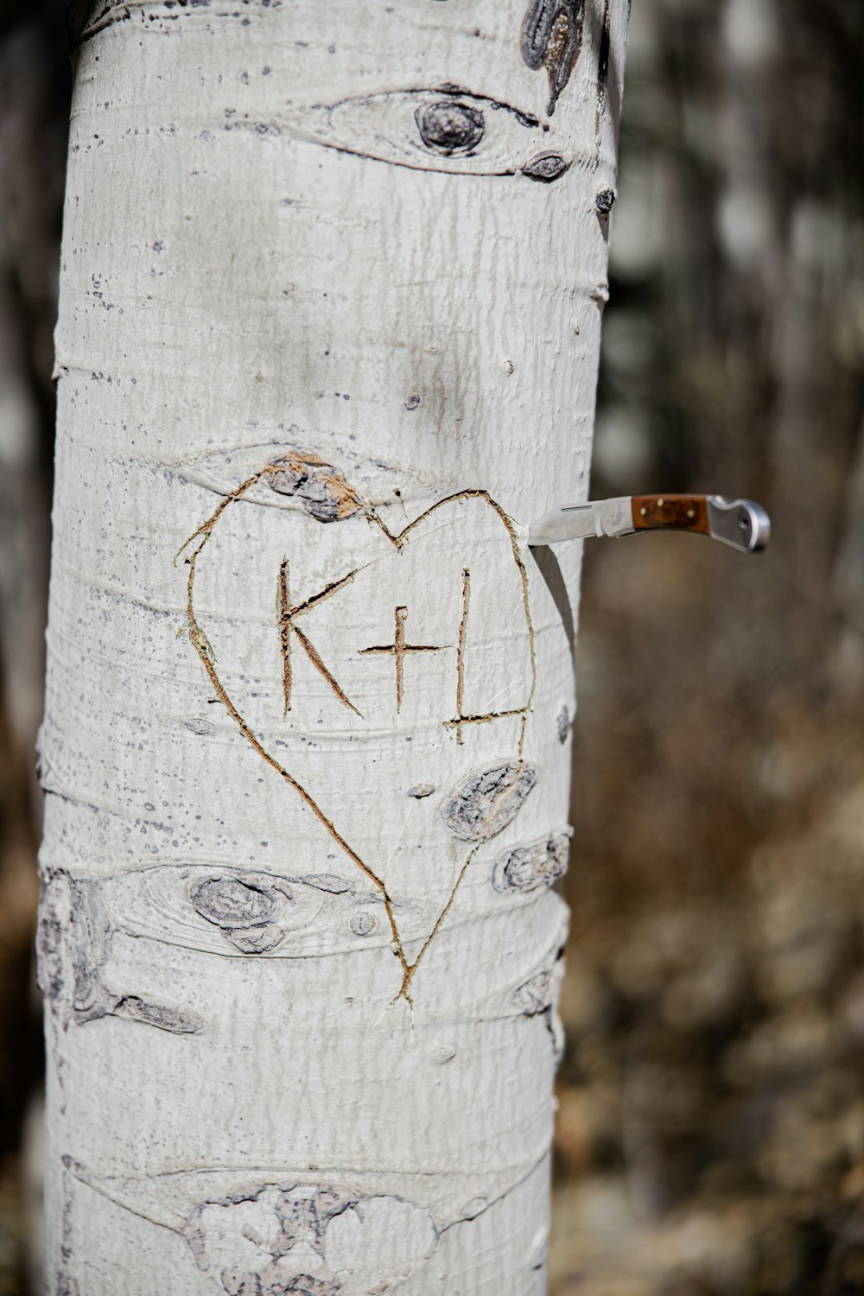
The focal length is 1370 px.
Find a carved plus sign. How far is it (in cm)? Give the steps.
Pixel: (401, 651)
Edges: (397, 709), (403, 608)
Apparent size = sqrt((403 - 397)**2 + (709 - 608)**2) = 101 px
True size ~ 5.4 cm
Depth = focal length * true size / apparent size = 1370 * 5.4 / 101 = 73.2 cm
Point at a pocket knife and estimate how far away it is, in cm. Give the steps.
Pixel: (658, 518)
Edges: (531, 524), (770, 518)
Apparent size = sqrt((770 - 531)**2 + (524 - 518)**2) = 239 px
True size ~ 12.1 cm
Depth = focal length * true size / apparent size = 1370 * 12.1 / 239 = 69.4 cm
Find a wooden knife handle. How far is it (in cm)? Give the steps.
Pixel: (671, 513)
Edges: (633, 511), (708, 515)
Apparent size = sqrt((708 - 633)**2 + (515 - 511)**2) = 75 px
True size ~ 3.8 cm
Depth = focal length * true size / apparent size = 1370 * 3.8 / 75 = 69.4 cm
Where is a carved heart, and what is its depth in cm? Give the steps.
Pixel: (368, 676)
Edges: (318, 459), (407, 995)
Apparent size = sqrt((407 - 318)**2 + (995 - 459)**2) = 543 px
True size ~ 29.1 cm
Depth = focal length * true size / apparent size = 1370 * 29.1 / 543 = 73.4 cm
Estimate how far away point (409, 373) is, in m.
0.704
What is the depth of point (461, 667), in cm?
74.8
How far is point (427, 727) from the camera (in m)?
0.745
